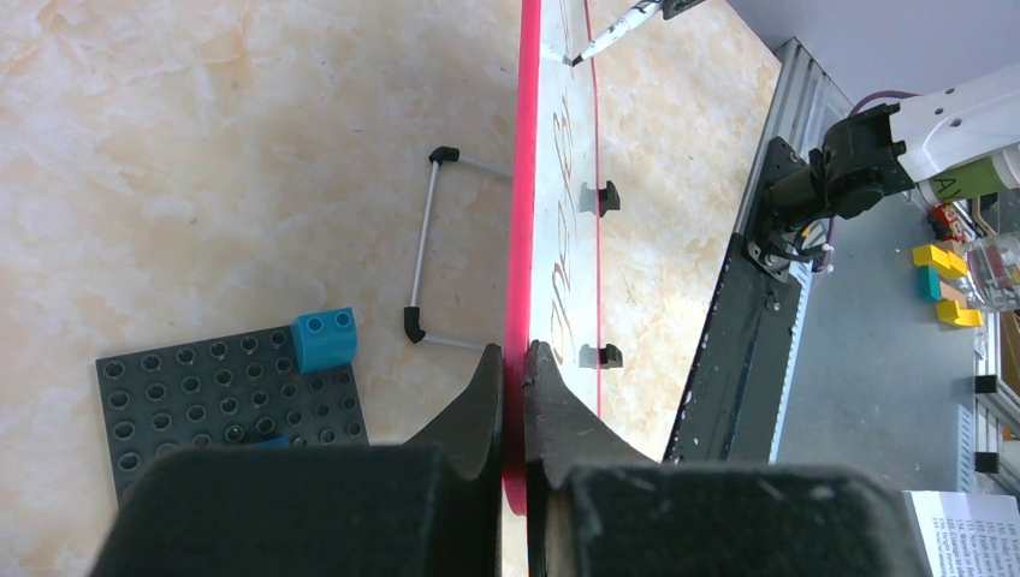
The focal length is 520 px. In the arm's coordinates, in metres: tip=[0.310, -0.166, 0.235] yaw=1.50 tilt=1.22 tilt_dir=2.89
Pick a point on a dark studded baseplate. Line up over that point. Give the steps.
Dark studded baseplate: at (218, 391)
Spot straight below the gripper: (365, 411)
Offset right in the picture ≈ -0.086 m
Offset up in the picture ≈ 0.006 m
Picture right, in the arm's axes = (cos(yaw), sin(yaw)) = (cos(1.50), sin(1.50)) = (0.071, 0.997)
Picture up, in the arm's axes = (-sin(yaw), cos(yaw)) = (-0.997, 0.071)
Move = offset right · picture right + offset up · picture up = -0.086 · (0.071, 0.997) + 0.006 · (-0.997, 0.071) = (-0.012, -0.085) m
New position = tip + move = (0.310, -0.166) + (-0.012, -0.085) = (0.298, -0.251) m
Length of the move = √((-0.012)² + (-0.085)²) = 0.086 m
Lined up before moving (within 0.02 m)? 0.086 ≥ 0.02, so no
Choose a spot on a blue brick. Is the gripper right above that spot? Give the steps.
Blue brick: at (324, 331)
Spot straight below the gripper: (365, 411)
Offset right in the picture ≈ -0.035 m
Offset up in the picture ≈ 0.041 m
Picture right, in the arm's axes = (cos(yaw), sin(yaw)) = (cos(1.50), sin(1.50)) = (0.071, 0.997)
Picture up, in the arm's axes = (-sin(yaw), cos(yaw)) = (-0.997, 0.071)
Move = offset right · picture right + offset up · picture up = -0.035 · (0.071, 0.997) + 0.041 · (-0.997, 0.071) = (-0.043, -0.032) m
New position = tip + move = (0.310, -0.166) + (-0.043, -0.032) = (0.267, -0.198) m
Length of the move = √((-0.043)² + (-0.032)²) = 0.054 m
Lined up (within 0.02 m)? 0.054 ≥ 0.02, so no
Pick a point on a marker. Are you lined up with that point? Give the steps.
Marker: at (624, 24)
Spot straight below the gripper: (365, 411)
Offset right in the picture ≈ 0.084 m
Offset up in the picture ≈ 0.191 m
Picture right, in the arm's axes = (cos(yaw), sin(yaw)) = (cos(1.50), sin(1.50)) = (0.071, 0.997)
Picture up, in the arm's axes = (-sin(yaw), cos(yaw)) = (-0.997, 0.071)
Move = offset right · picture right + offset up · picture up = 0.084 · (0.071, 0.997) + 0.191 · (-0.997, 0.071) = (-0.184, 0.097) m
New position = tip + move = (0.310, -0.166) + (-0.184, 0.097) = (0.126, -0.069) m
Length of the move = √((-0.184)² + 0.097²) = 0.208 m
Lined up (within 0.02 m)? 0.208 ≥ 0.02, so no
